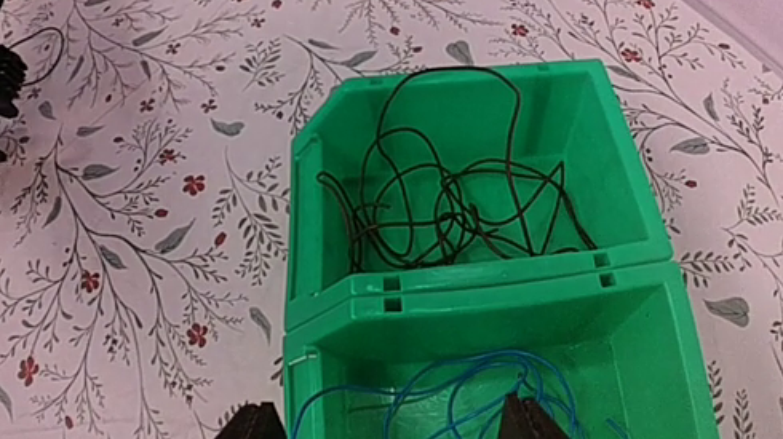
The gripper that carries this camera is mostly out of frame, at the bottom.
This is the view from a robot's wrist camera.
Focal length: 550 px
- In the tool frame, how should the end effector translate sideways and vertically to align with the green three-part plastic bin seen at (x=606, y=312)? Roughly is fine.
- 4 inches right and 3 inches down.
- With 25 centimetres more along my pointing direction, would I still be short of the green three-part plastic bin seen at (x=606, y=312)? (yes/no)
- No.
